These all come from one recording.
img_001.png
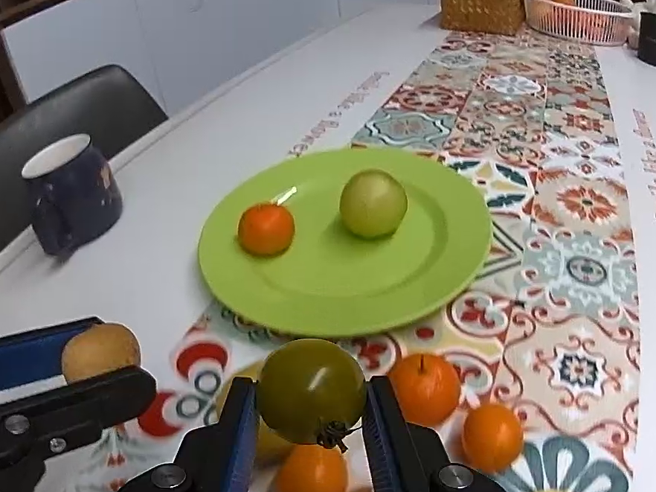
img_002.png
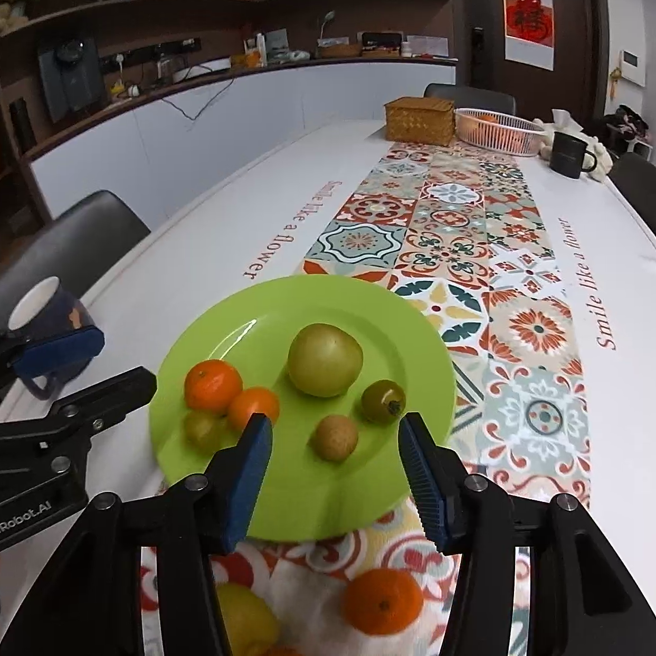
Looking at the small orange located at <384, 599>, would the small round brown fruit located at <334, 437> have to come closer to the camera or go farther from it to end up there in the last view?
Closer.
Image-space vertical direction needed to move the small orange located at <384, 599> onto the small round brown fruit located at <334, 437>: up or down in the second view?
Up.
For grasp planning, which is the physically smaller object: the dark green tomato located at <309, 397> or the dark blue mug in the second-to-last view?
The dark green tomato.
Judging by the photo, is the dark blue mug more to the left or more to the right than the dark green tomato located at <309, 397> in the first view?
Left.
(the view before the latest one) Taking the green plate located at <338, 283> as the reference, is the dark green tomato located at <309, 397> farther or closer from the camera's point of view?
Closer.
